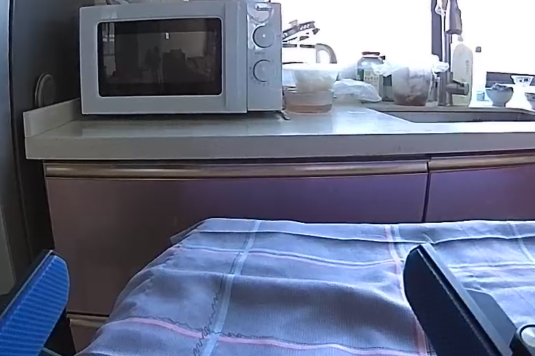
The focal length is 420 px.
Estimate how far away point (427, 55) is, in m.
1.28
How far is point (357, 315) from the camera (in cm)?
31.4
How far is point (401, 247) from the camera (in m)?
0.44
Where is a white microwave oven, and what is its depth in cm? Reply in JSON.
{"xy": [148, 57], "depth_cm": 90.1}
